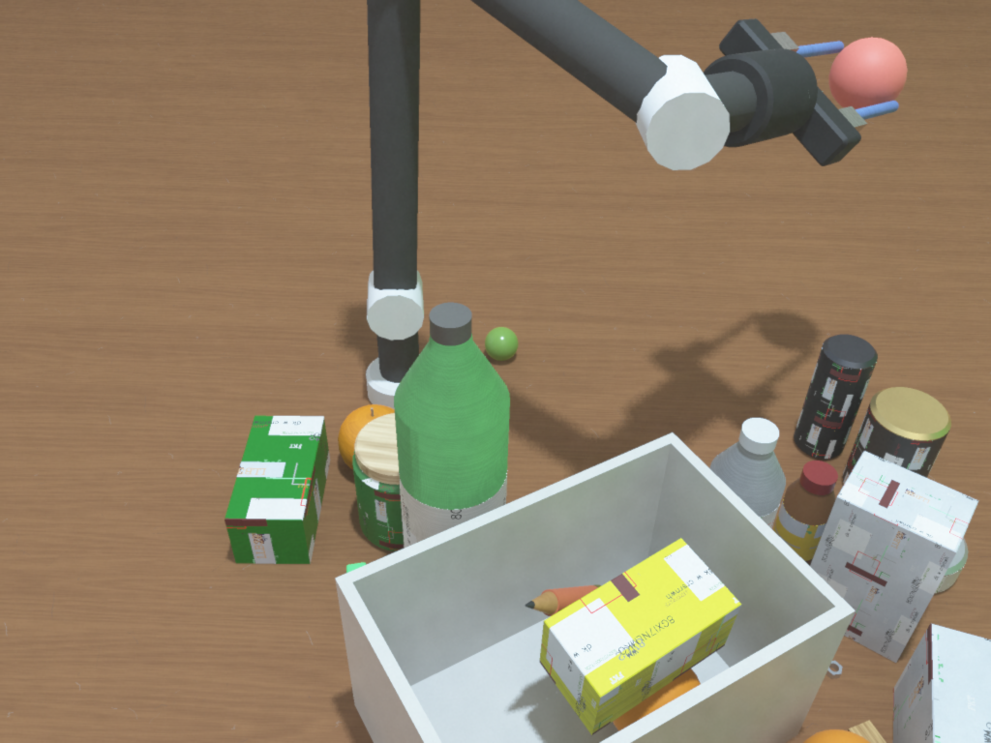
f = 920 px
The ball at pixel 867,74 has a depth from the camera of 0.814 m.
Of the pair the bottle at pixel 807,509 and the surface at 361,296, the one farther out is the surface at 361,296.
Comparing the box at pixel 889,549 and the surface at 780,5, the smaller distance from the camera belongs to the box at pixel 889,549.
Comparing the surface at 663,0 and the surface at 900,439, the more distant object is the surface at 663,0.
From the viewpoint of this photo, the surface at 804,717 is 0.721 m away.
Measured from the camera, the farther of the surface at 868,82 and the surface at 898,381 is the surface at 898,381.
